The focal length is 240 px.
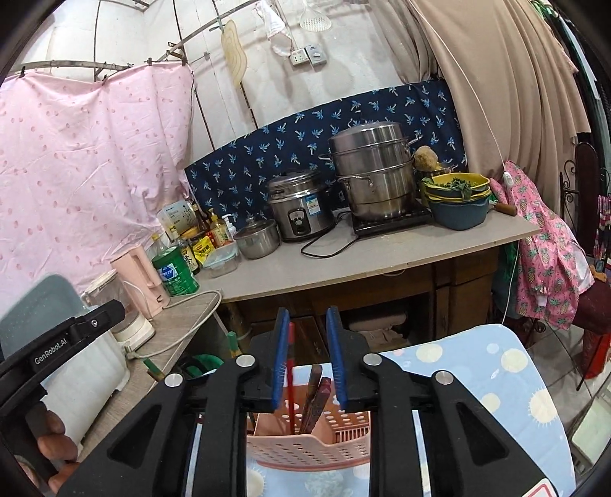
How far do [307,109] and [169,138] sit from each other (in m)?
0.730

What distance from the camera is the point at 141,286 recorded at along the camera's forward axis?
63.8 cm

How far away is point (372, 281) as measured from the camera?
725mm

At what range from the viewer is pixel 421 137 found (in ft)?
2.908

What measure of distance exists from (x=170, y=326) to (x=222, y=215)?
799mm

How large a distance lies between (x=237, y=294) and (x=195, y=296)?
0.155 m

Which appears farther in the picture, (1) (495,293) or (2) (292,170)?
(2) (292,170)

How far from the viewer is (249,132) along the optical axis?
111.9 centimetres

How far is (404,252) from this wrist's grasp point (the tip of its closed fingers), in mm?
574

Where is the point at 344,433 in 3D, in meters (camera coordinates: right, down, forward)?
(0.055, 0.261, 0.276)

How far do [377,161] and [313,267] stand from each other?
390 millimetres

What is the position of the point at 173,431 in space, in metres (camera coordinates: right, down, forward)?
(-0.037, 0.049, 0.045)

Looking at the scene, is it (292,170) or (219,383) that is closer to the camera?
(219,383)

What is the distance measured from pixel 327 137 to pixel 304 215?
0.418m

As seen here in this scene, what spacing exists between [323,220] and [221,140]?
77.7cm

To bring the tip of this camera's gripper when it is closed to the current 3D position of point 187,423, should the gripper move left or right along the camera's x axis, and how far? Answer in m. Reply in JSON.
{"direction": "left", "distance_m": 0.040}

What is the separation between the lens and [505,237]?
0.509 metres

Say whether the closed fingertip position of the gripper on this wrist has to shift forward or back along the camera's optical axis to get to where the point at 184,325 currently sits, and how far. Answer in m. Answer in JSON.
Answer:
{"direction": "forward", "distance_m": 0.445}

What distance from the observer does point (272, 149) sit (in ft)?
3.436

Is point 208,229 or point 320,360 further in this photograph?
point 208,229

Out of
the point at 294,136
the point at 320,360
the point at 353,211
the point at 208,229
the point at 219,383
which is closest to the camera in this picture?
the point at 219,383

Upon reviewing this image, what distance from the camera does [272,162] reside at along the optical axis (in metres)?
1.080

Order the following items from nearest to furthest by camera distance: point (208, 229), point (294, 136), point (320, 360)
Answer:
1. point (320, 360)
2. point (294, 136)
3. point (208, 229)

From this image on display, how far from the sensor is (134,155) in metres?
0.810

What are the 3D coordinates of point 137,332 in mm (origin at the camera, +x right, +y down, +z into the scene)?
(-507, 226, 549)

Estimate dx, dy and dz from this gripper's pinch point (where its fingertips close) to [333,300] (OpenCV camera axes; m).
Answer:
(0.087, 0.106, 0.641)

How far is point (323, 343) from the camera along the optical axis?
88.8cm
